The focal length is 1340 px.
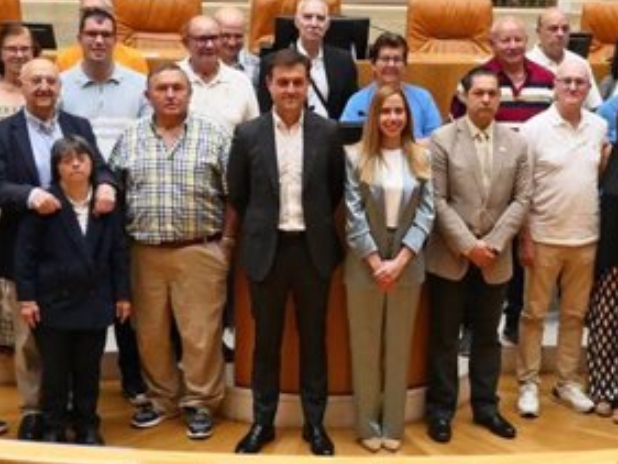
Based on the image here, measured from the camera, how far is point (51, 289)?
5.16m

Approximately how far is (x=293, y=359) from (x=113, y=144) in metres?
1.22

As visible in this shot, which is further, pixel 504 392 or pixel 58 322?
pixel 504 392

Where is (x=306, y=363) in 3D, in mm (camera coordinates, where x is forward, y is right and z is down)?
(5461, -7, 535)

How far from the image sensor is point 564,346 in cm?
609

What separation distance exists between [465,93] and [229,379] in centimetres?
176

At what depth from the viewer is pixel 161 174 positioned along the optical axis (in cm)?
531

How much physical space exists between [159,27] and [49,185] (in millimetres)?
5072

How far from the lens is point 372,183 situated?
525 cm

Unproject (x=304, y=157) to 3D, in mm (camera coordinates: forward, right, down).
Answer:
(5244, -16, -293)

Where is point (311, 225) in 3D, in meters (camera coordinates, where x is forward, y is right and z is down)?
(5.26, 0.01, -0.03)

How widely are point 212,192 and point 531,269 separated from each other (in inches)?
58.0

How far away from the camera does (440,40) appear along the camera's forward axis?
1010cm

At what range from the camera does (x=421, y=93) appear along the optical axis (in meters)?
6.08

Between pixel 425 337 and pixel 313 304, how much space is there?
709 millimetres

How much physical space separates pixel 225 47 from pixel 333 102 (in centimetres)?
58

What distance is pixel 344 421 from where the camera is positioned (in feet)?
19.4

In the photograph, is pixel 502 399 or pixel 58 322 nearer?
pixel 58 322

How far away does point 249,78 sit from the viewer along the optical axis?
6338mm

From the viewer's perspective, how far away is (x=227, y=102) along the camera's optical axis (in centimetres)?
592
